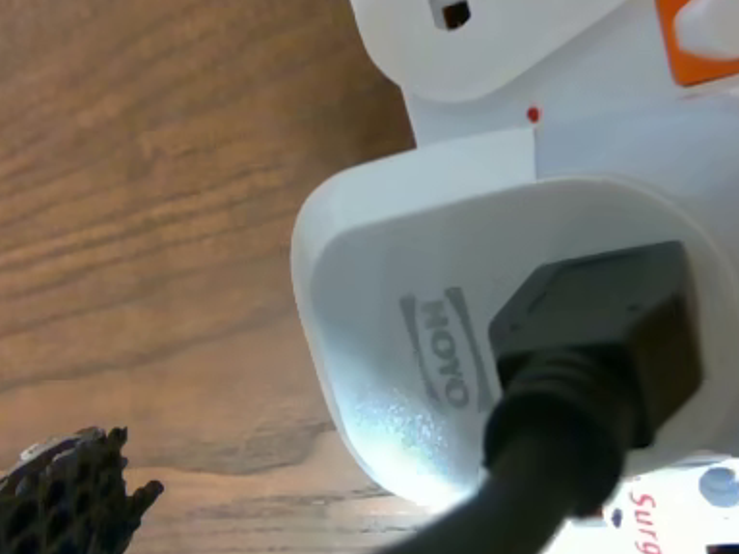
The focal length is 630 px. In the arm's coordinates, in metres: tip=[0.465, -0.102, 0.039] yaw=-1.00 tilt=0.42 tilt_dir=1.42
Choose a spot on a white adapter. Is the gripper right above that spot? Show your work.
White adapter: pixel (394, 298)
Where the gripper would land: (409, 462)
Offset right in the image ≈ 0.001 m
Offset up in the image ≈ 0.028 m
Image right, in the arm's axes = (cos(yaw), sin(yaw)) = (cos(-1.00), sin(-1.00)) = (0.540, -0.841)
Image up, in the arm's axes = (-sin(yaw), cos(yaw)) = (0.841, 0.540)
Move = offset right × image right + offset up × image up = 0.001 × (0.540, -0.841) + 0.028 × (0.841, 0.540) = (0.024, 0.014) m
New position = tip + move = (0.465, -0.102) + (0.024, 0.014) = (0.489, -0.088) m
Length of the move = √(0.024² + 0.014²) = 0.028 m
Lined up (within 0.02 m)? 0.028 ≥ 0.02, so no
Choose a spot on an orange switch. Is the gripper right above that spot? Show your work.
Orange switch: pixel (734, 14)
Where the gripper would land: (409, 462)
Offset right in the image ≈ 0.042 m
Offset up in the image ≈ 0.066 m
Image right, in the arm's axes = (cos(yaw), sin(yaw)) = (cos(-1.00), sin(-1.00)) = (0.540, -0.841)
Image up, in the arm's axes = (-sin(yaw), cos(yaw)) = (0.841, 0.540)
Move = offset right × image right + offset up × image up = 0.042 × (0.540, -0.841) + 0.066 × (0.841, 0.540) = (0.078, 0.000) m
New position = tip + move = (0.465, -0.102) + (0.078, 0.000) = (0.543, -0.102) m
Length of the move = √(0.078² + 0.000²) = 0.078 m
Lined up (within 0.02 m)? 0.078 ≥ 0.02, so no
